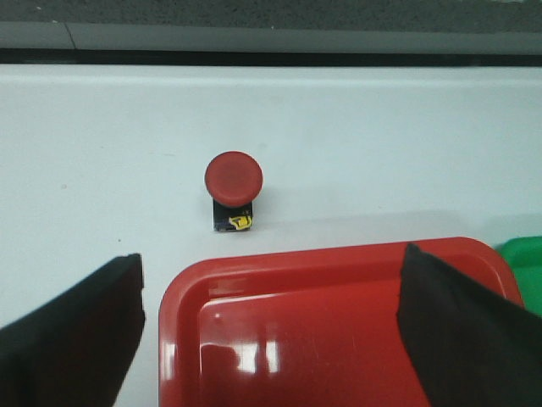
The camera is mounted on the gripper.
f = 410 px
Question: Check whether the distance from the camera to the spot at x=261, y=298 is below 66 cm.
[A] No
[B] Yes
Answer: B

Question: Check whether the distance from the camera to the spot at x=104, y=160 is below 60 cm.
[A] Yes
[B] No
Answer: A

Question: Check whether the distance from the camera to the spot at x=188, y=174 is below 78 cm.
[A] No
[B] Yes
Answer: B

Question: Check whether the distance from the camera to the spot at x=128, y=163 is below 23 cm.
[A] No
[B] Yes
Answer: A

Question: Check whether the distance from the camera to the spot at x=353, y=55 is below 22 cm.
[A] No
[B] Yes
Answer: A

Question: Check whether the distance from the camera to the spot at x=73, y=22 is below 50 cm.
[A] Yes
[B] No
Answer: A

